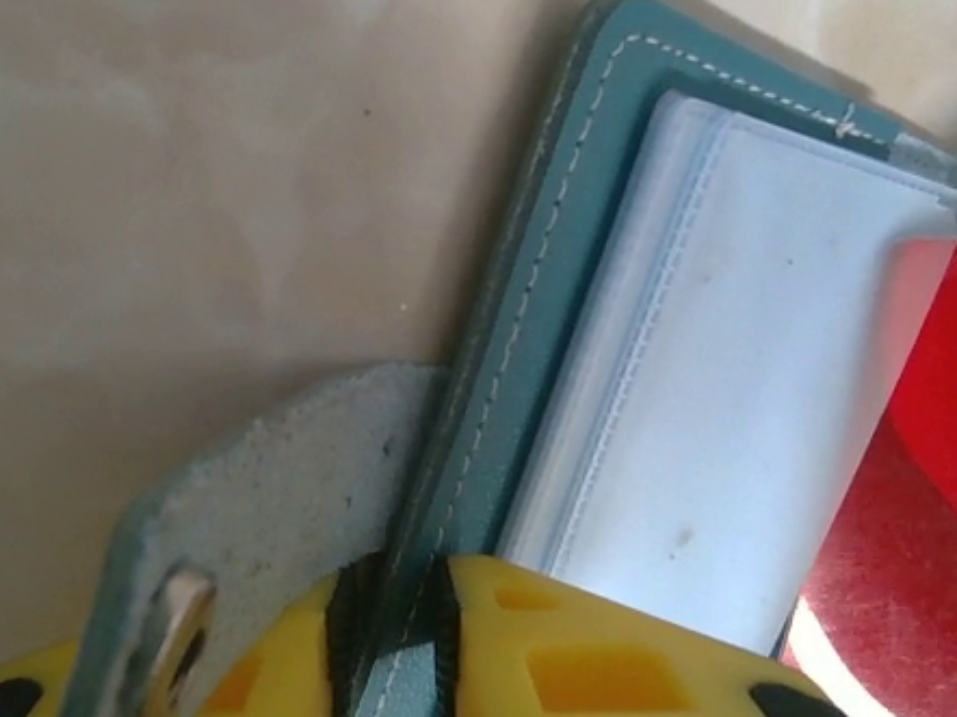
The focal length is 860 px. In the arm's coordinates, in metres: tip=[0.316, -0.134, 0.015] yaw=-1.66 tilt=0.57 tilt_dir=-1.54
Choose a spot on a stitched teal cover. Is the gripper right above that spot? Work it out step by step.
Stitched teal cover: pixel (641, 48)
Going straight down, the gripper lands at: (395, 593)
Error right in the image ~ 0.025 m
Error up in the image ~ 0.057 m
Image right, in the arm's axes = (cos(yaw), sin(yaw)) = (cos(-1.66), sin(-1.66)) = (-0.089, -0.996)
Image up, in the arm's axes = (-sin(yaw), cos(yaw)) = (0.996, -0.089)
Move = error right * image right + error up * image up = 0.025 * (-0.089, -0.996) + 0.057 * (0.996, -0.089) = (0.055, -0.030) m
New position = tip + move = (0.316, -0.134) + (0.055, -0.030) = (0.371, -0.164) m
Distance to move = sqrt(0.055**2 + (-0.030)**2) = 0.063 m
Lined up (within 0.02 m)? 0.063 >= 0.02, so no
